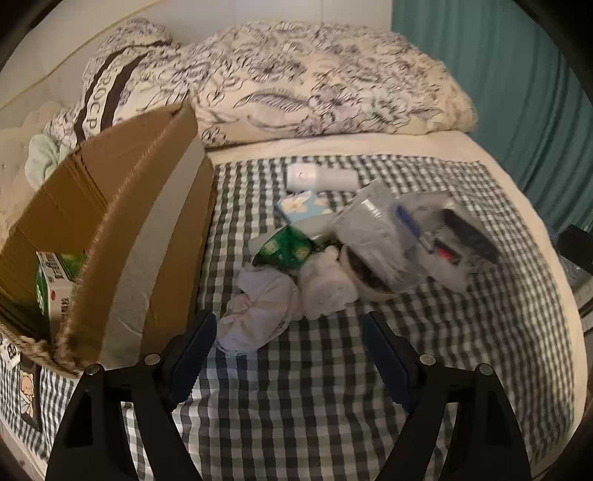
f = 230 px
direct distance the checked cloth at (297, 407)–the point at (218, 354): 0.08 metres
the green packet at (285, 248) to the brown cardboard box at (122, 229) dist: 0.13 metres
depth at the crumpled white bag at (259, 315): 0.18 metres
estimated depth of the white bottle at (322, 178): 0.29 metres
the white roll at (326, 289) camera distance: 0.19 metres
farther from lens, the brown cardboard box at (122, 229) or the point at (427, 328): the point at (427, 328)
